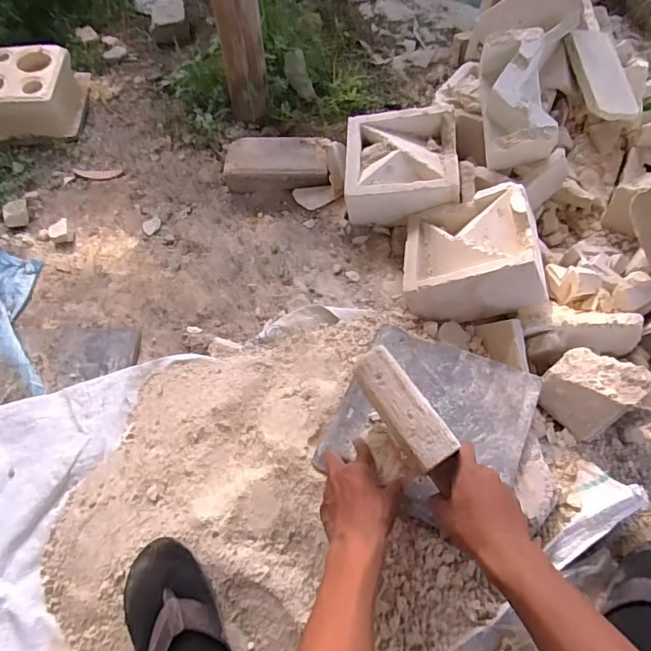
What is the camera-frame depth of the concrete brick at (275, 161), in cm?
100.7
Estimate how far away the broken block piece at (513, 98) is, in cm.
86.4
